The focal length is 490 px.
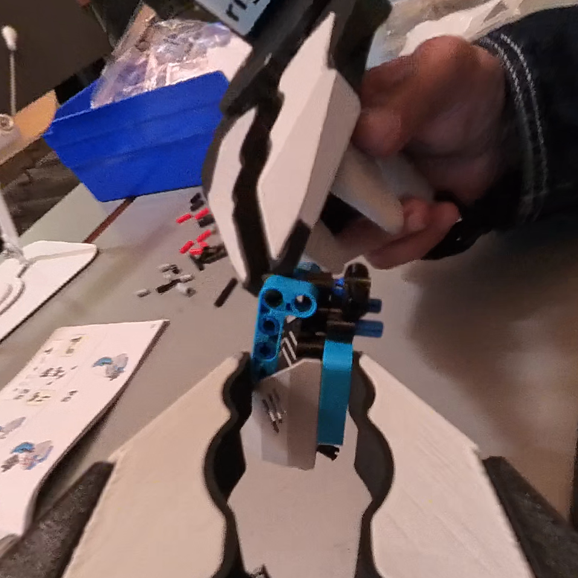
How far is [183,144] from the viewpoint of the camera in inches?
22.10

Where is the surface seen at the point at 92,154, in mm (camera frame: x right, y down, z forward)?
(-225, -141, 621)

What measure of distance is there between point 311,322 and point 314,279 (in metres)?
0.012

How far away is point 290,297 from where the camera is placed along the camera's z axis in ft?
0.441

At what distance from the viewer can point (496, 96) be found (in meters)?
0.249

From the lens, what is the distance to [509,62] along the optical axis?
25.6cm

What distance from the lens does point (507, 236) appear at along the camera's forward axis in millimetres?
323

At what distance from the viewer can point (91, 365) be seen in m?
0.377

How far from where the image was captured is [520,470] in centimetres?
19.1

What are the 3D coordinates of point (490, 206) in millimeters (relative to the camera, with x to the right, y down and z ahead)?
(108, -40, 275)

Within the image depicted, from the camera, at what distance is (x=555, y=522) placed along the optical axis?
0.234 ft

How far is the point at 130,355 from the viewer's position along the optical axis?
1.212ft

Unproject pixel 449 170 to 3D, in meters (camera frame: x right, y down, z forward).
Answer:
(0.079, -0.054, 0.257)
